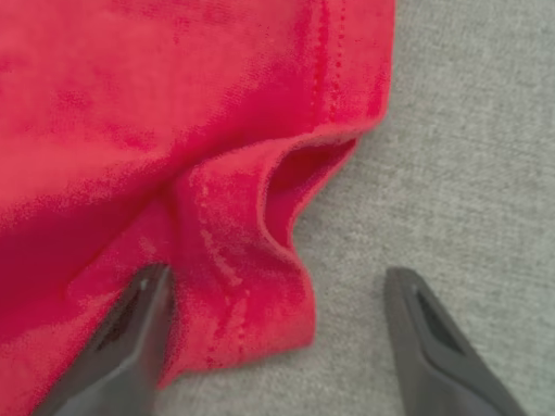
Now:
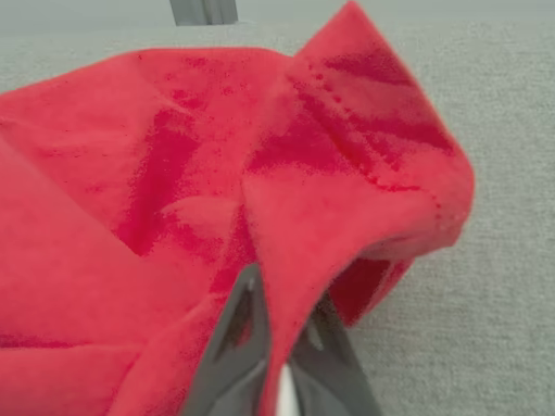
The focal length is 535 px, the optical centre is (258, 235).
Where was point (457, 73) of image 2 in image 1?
out of view
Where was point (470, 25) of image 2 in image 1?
out of view
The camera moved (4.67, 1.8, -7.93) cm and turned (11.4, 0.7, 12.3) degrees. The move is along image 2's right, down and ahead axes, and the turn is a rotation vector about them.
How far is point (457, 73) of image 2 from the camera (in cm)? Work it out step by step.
Same point in image 1: out of view, so can't triangulate
Depth by eye ~ 24.2 cm
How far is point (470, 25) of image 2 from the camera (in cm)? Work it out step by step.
Same point in image 1: out of view, so can't triangulate
Depth by eye ~ 28.1 cm
